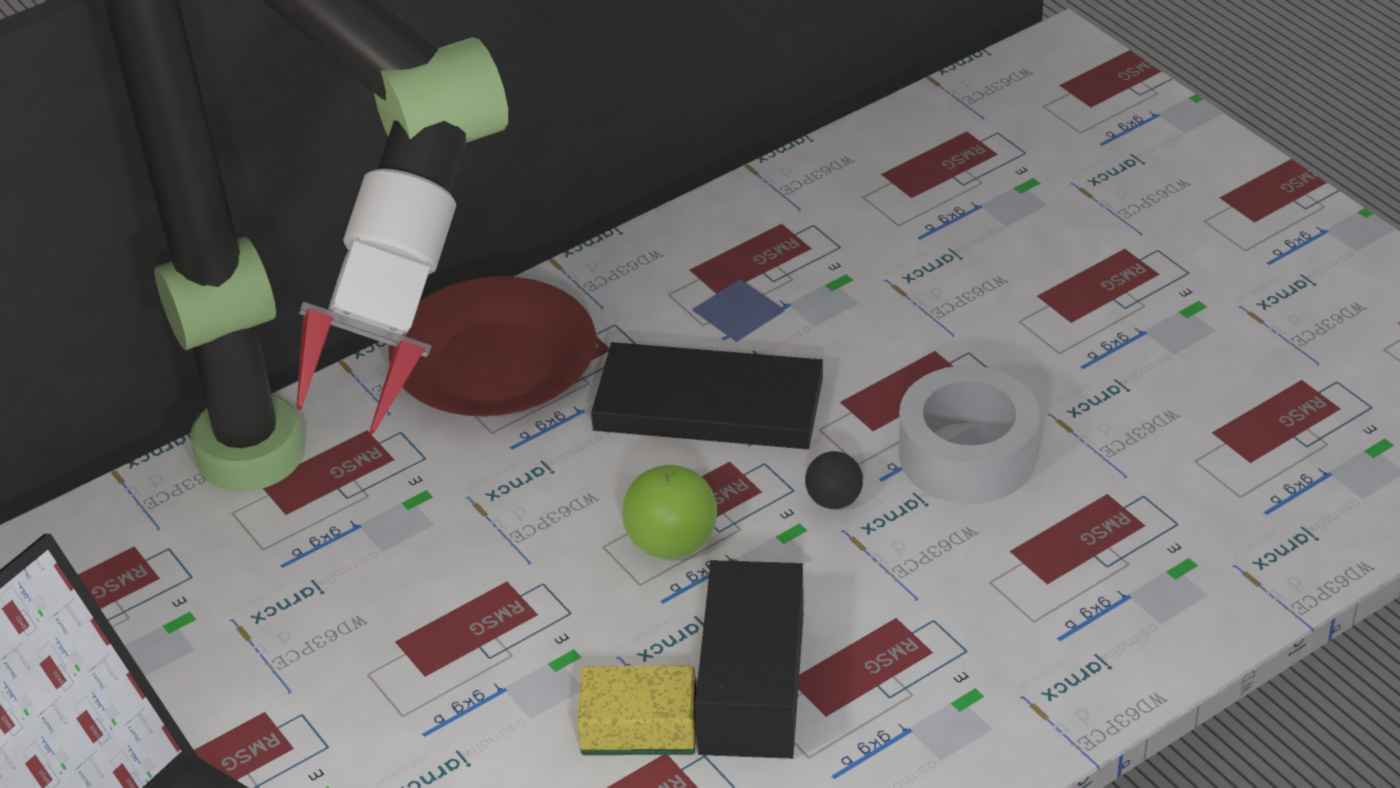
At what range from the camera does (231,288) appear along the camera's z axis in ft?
6.776

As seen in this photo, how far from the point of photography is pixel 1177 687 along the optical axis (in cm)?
199.5

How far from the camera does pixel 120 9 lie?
75.46 inches

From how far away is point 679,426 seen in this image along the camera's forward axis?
2203 mm

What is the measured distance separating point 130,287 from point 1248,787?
1.416 metres

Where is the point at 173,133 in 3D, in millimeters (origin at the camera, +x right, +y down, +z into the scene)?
(-395, -196, 1978)

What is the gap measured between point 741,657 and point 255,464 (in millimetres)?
470

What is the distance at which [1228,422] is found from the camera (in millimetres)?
2201

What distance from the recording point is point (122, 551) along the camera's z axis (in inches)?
84.42

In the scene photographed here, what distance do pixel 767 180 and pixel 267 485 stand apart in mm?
574

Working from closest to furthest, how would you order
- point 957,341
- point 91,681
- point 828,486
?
1. point 91,681
2. point 828,486
3. point 957,341

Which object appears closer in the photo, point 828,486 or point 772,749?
point 772,749

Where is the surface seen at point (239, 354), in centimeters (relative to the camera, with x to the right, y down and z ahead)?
(-36.9, -3.2, 211.1)

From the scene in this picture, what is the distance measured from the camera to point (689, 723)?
6.367 ft

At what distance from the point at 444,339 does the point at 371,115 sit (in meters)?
0.210

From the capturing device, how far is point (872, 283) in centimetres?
234.8

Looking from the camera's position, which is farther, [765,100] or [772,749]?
[765,100]

